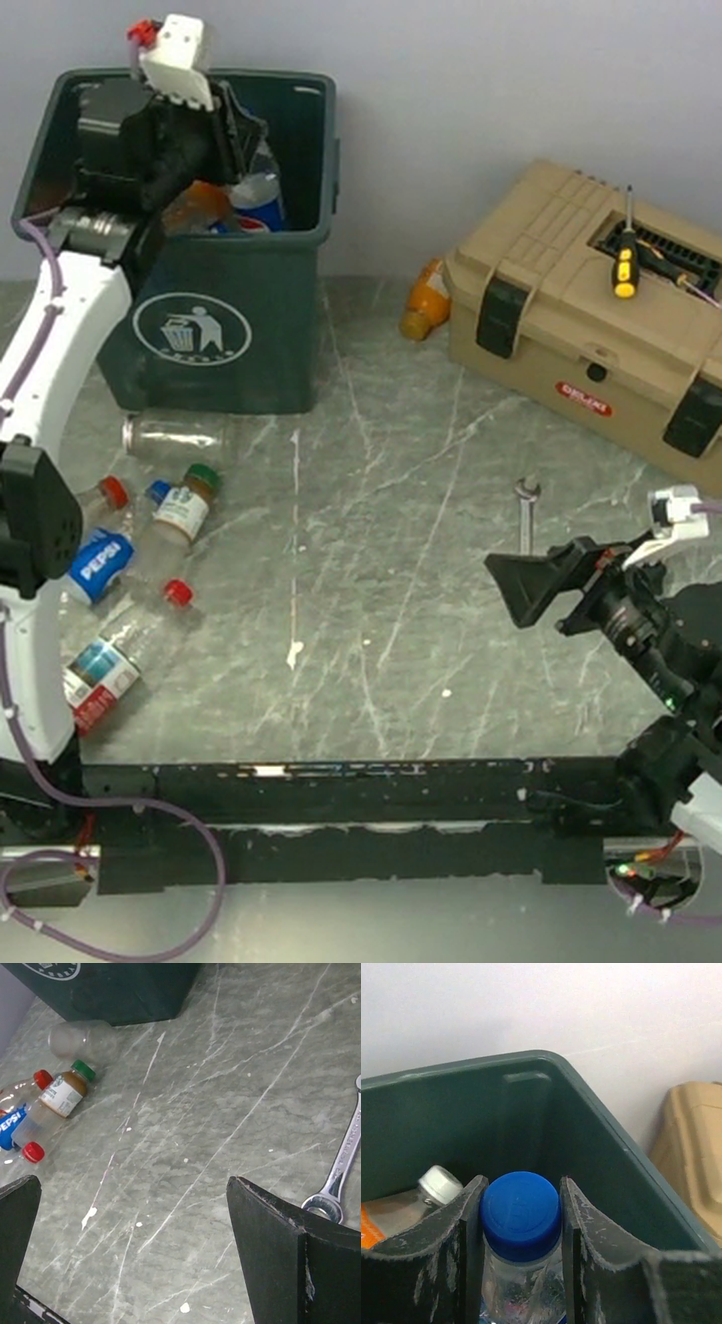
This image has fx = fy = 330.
range to the wrench at [347, 1151] ... 30.2 cm
